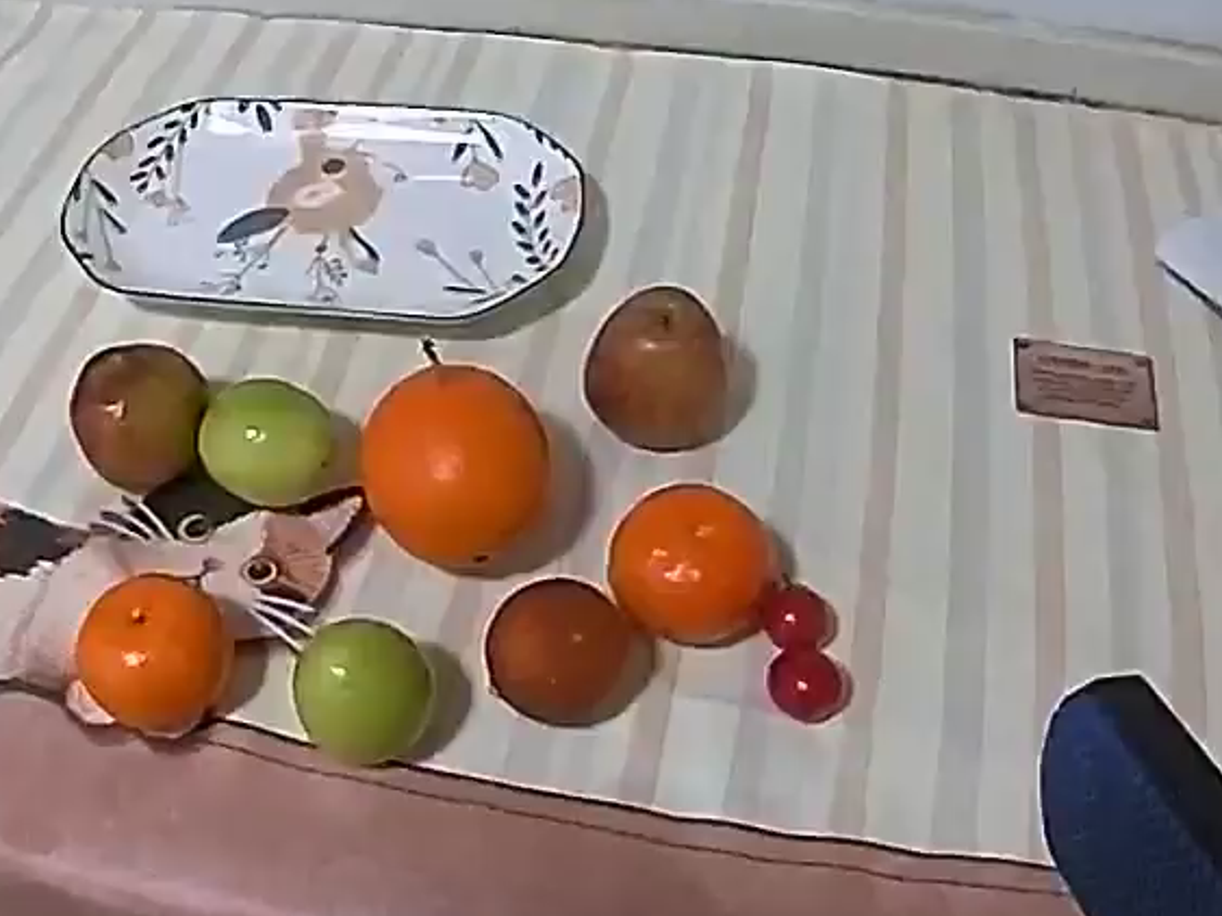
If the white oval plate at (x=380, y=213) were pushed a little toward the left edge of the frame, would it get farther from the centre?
yes
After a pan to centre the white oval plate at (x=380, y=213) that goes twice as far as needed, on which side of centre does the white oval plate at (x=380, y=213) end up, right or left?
right
